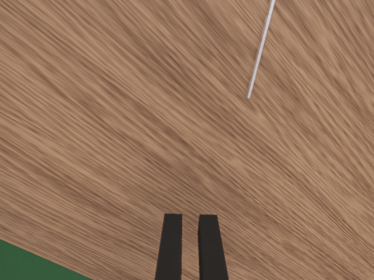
- depth at point (x=69, y=137): 8 inches
- range to point (x=330, y=157): 9 inches
- proximity winner point (x=48, y=7) vs point (x=349, y=80): point (x=48, y=7)
- point (x=38, y=89) camera depth: 7 inches
- distance from point (x=330, y=79) to point (x=48, y=7): 7 inches
- camera depth of point (x=330, y=79): 7 inches
- viewer distance to point (x=261, y=45): 7 inches
